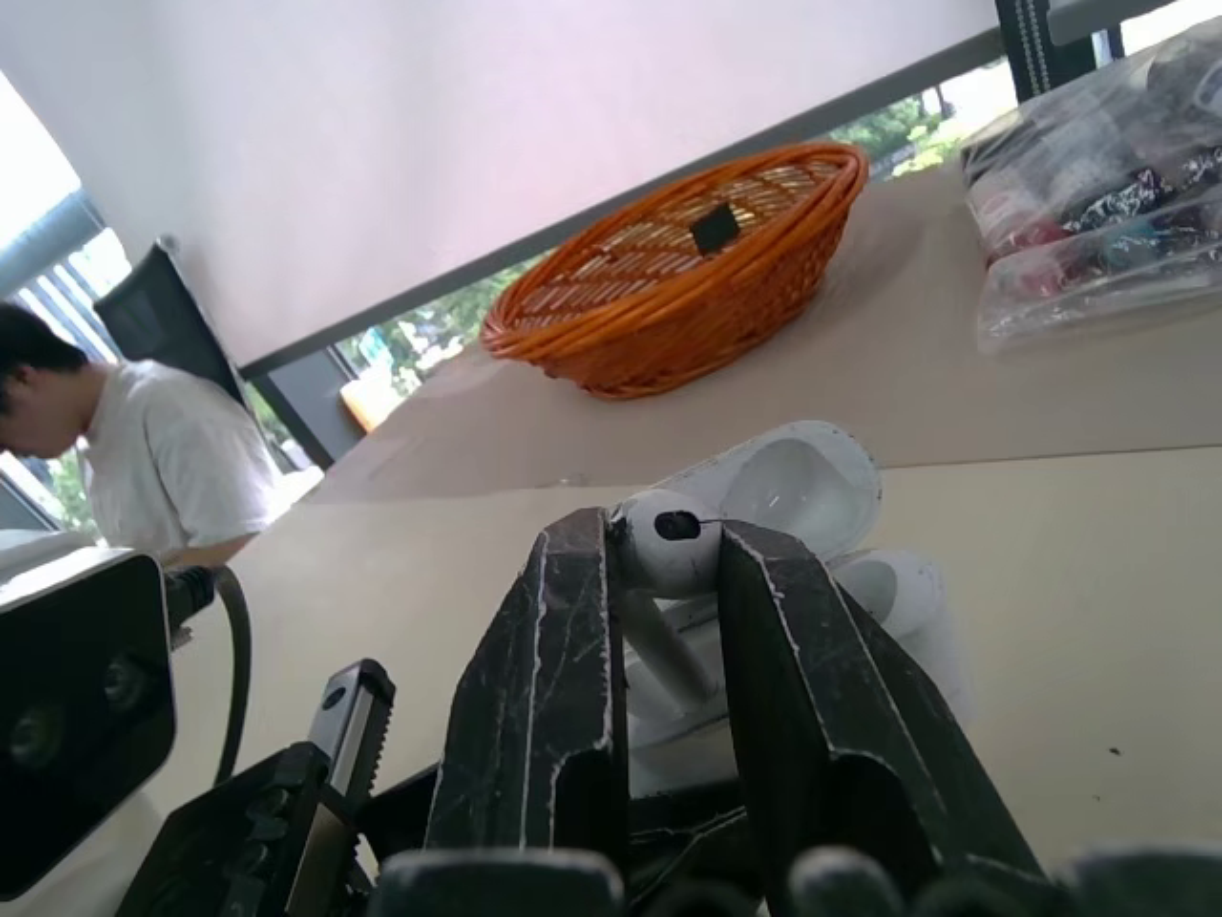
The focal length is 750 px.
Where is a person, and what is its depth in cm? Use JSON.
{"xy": [134, 459], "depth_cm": 110.1}
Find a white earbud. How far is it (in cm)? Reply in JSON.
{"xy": [663, 543], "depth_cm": 9.5}
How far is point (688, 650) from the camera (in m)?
0.103
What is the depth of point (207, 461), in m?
1.098
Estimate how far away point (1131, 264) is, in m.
0.284
